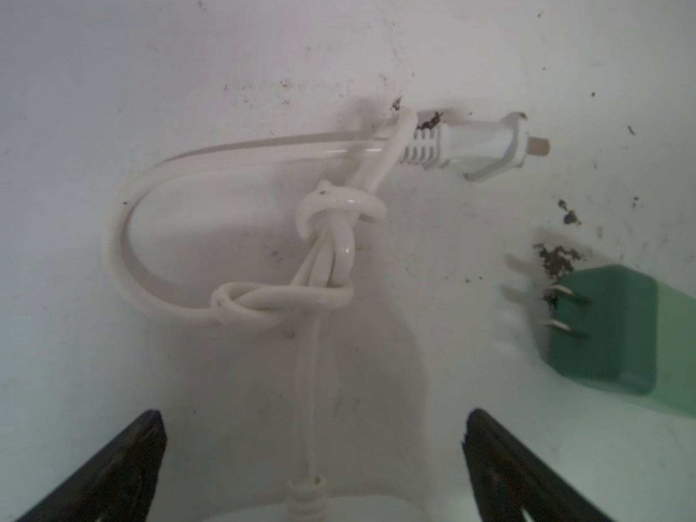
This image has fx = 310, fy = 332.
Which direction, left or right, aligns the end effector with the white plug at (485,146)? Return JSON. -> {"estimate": "right"}
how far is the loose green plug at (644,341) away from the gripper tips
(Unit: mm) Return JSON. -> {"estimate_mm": 118}
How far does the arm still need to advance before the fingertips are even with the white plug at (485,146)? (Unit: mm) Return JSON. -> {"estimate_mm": 61}
